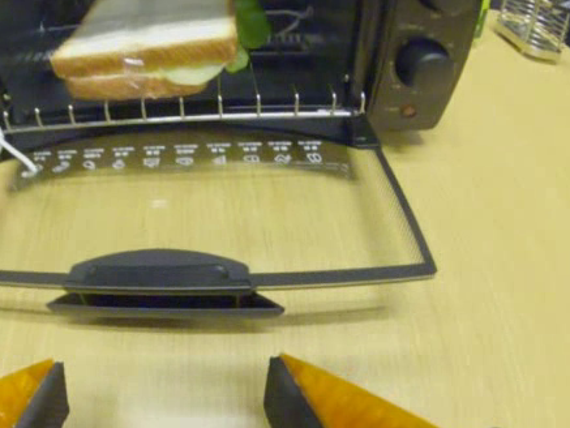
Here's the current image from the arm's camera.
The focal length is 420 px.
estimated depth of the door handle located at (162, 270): 18.7 cm.
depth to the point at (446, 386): 19.3 cm.
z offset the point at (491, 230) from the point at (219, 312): 8.2 cm.
